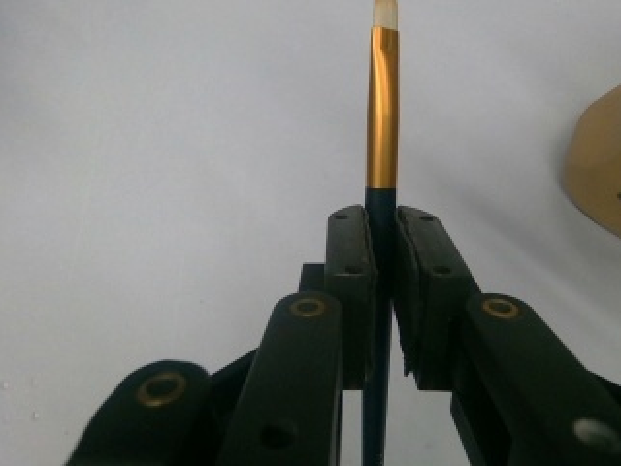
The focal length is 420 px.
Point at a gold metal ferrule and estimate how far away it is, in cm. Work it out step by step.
Location: (383, 103)
Edge pixels: (383, 28), (383, 187)
Size in pixels = 187 - 28 = 159 px
Actual size ~ 3.0 cm
Distance = focal length * actual size / size in pixels = 420 * 3.0 / 159 = 7.9 cm
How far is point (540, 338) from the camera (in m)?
0.063
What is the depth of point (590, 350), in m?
0.177
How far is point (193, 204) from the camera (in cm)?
21.1
